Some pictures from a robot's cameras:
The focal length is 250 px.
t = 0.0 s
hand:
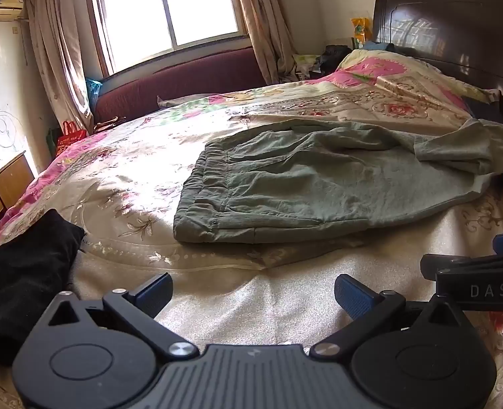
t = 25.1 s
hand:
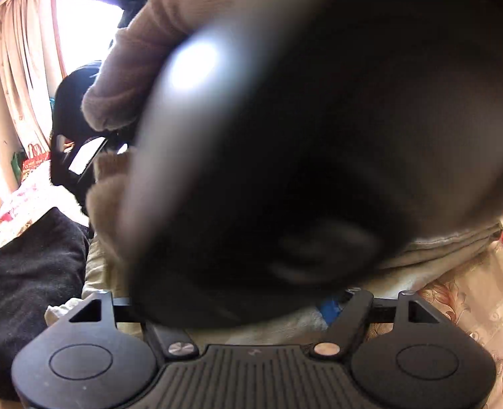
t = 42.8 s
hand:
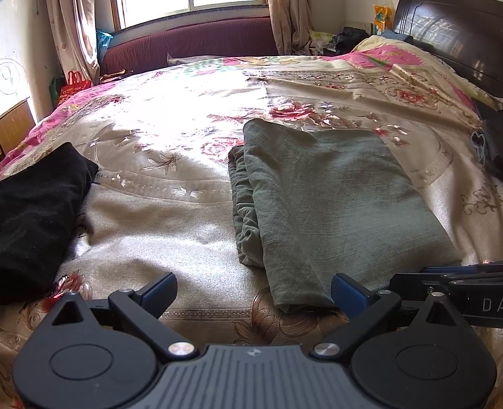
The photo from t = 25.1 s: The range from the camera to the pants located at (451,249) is 16 cm.
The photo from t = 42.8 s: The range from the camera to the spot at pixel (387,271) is 16 cm.
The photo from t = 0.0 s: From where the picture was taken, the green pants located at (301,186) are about 32 cm away.
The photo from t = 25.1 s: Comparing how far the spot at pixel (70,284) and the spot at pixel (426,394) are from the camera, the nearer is the spot at pixel (426,394).
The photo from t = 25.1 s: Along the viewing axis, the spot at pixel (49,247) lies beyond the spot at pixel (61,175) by 10 cm.
